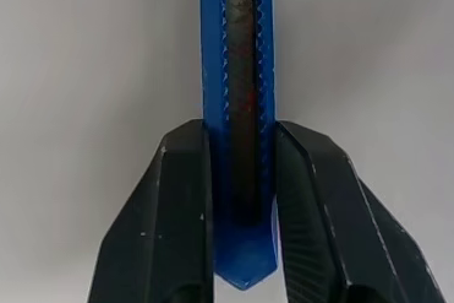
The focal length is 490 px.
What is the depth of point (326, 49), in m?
0.111
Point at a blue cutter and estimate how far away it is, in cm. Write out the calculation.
Pixel: (236, 30)
Edge pixels: (200, 49), (273, 48)
Span in the image = sqrt((273 - 200)**2 + (49 - 48)**2) = 73 px
True span ~ 1.4 cm
Distance = focal length * true span / span in the image = 490 * 1.4 / 73 = 9.4 cm
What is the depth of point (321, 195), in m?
0.069
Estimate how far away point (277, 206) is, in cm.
8.9
